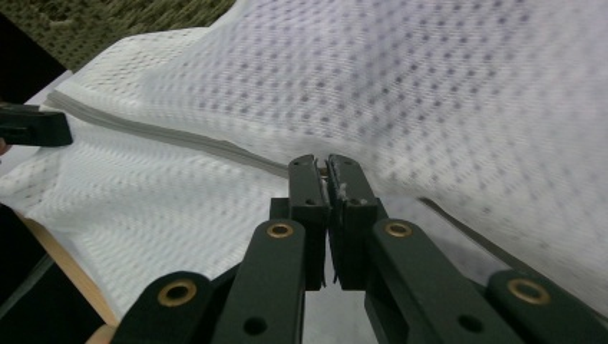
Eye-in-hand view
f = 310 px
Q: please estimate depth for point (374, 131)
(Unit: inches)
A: 5.1 inches
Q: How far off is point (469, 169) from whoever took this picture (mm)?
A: 122 millimeters
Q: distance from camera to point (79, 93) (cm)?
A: 19.9 centimeters
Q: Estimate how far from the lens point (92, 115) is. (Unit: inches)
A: 7.8 inches
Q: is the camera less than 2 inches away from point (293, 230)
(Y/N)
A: N
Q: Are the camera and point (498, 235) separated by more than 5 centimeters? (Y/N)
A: Y
